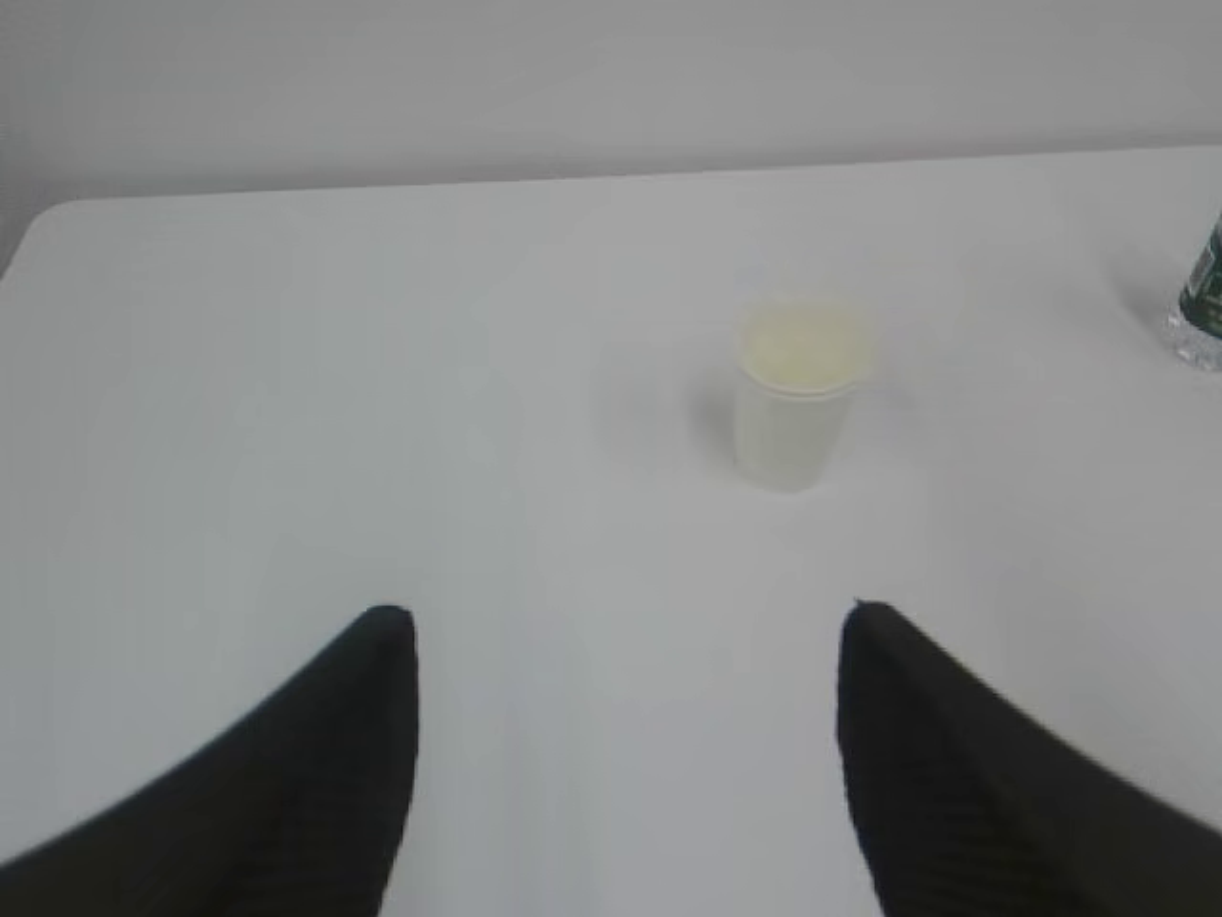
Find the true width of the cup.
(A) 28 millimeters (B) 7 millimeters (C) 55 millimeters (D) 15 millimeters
(C)

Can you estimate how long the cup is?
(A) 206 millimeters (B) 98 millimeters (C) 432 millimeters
(B)

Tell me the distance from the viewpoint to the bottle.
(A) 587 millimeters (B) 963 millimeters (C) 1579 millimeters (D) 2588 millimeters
(A)

